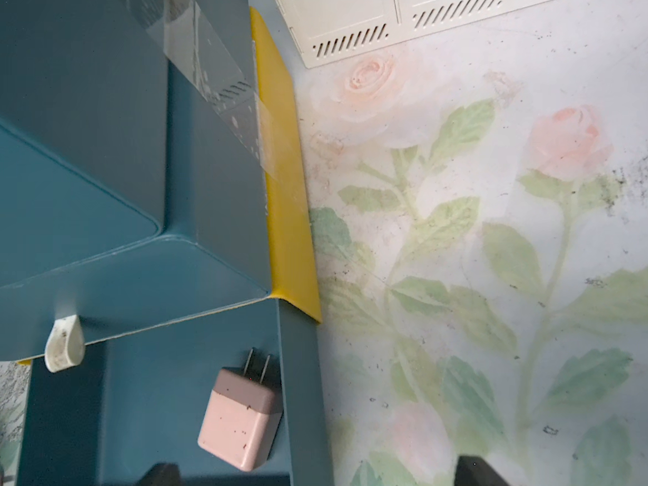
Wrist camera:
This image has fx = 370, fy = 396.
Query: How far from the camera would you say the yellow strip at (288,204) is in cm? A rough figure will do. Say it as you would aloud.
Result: twenty-three centimetres
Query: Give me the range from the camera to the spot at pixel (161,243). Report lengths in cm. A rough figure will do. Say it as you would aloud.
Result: twelve centimetres
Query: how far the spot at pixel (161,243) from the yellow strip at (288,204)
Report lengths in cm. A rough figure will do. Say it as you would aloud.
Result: twelve centimetres
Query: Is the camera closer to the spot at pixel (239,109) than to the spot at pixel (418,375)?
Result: yes
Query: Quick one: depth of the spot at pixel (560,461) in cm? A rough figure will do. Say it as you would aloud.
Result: nineteen centimetres
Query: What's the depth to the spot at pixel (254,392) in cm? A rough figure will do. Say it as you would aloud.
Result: twenty-two centimetres
